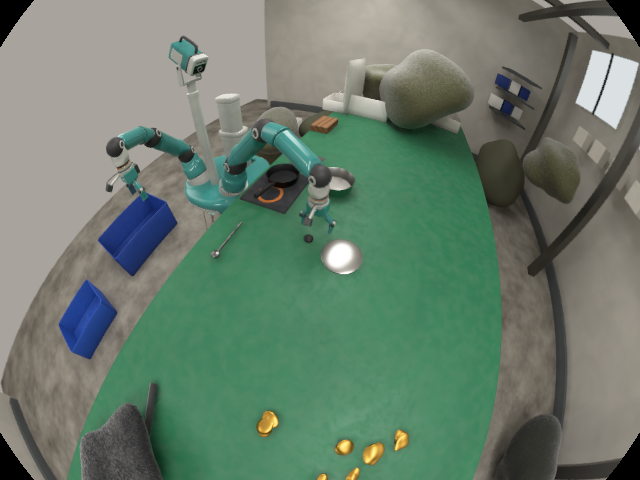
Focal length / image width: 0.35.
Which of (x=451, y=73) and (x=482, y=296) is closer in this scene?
(x=482, y=296)

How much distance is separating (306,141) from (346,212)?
2.194 ft

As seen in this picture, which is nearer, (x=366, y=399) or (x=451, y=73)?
(x=366, y=399)

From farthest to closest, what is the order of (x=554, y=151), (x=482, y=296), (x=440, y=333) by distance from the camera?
(x=554, y=151), (x=482, y=296), (x=440, y=333)

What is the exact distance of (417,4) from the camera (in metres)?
1.667

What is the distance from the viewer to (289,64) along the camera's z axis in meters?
3.128

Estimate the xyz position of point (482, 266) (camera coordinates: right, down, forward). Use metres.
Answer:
(0.702, 0.115, 0.792)

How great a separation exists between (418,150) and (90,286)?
290.9 centimetres

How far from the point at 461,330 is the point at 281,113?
2.488 metres

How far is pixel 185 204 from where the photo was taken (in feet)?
6.714

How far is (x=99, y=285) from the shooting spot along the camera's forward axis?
137.0cm

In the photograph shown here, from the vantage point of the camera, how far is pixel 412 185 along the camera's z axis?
109.9cm

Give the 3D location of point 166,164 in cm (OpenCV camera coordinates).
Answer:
(-217.9, -107.2, 255.5)

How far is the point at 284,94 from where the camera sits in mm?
3637

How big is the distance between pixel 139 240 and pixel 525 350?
135.43 inches

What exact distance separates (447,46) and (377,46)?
1064 mm

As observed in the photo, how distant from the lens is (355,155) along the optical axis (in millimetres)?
1246

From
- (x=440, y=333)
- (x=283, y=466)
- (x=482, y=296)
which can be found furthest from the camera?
(x=482, y=296)

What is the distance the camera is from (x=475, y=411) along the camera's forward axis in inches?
17.36

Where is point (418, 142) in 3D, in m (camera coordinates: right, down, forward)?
(0.735, -0.727, 1.461)

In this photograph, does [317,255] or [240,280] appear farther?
[317,255]

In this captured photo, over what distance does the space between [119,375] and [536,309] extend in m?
3.001

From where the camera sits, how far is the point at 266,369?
54.5 cm
